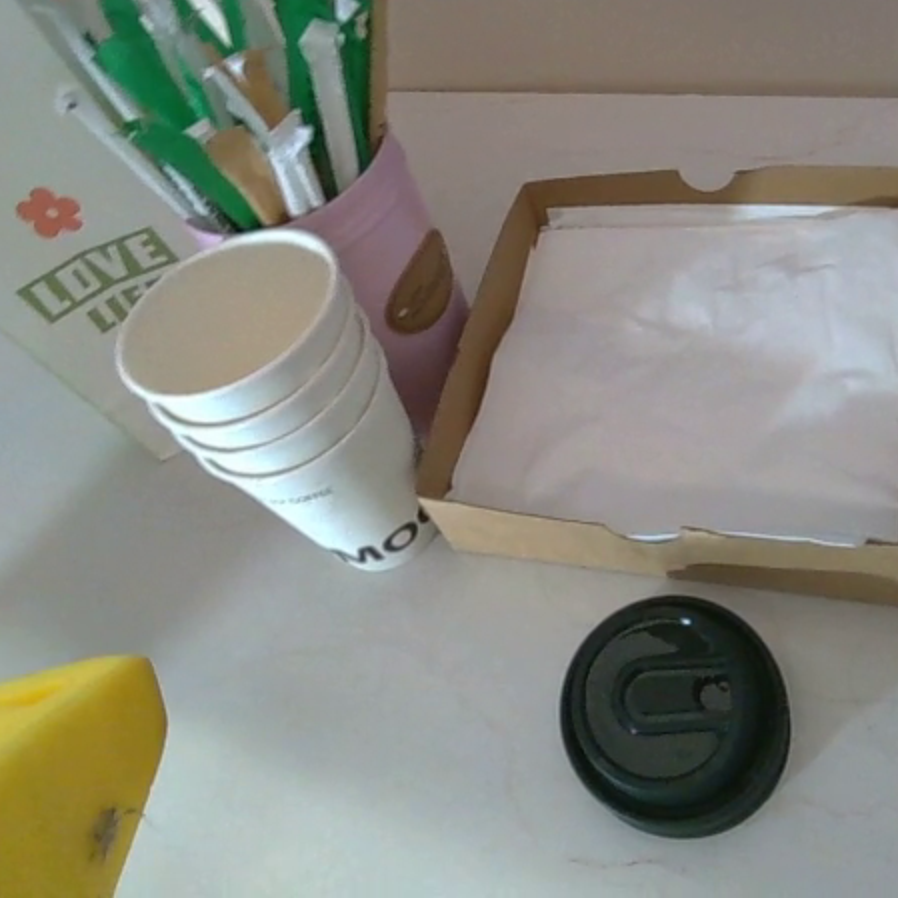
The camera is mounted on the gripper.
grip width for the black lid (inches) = 3.4
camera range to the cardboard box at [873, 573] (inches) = 11.9
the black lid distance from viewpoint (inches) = 11.6
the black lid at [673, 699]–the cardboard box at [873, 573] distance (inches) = 3.6
